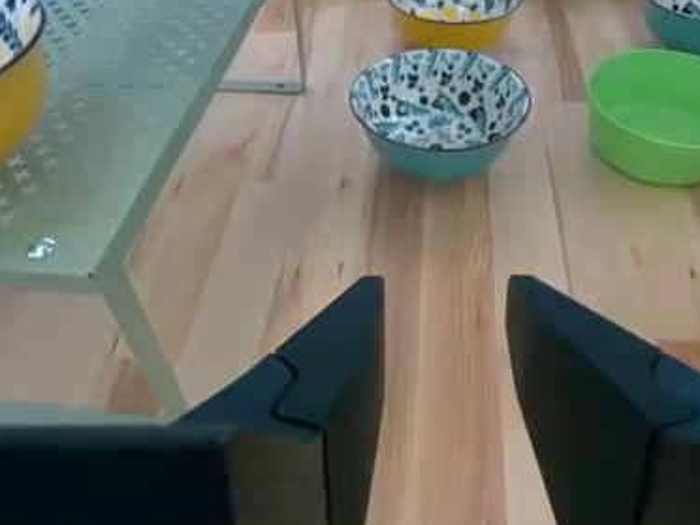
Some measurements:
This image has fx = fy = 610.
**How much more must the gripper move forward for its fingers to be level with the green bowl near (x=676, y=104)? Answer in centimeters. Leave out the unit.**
37.4

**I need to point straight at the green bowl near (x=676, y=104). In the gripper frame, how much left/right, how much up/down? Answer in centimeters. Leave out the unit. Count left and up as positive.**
(-20.8, -3.5)

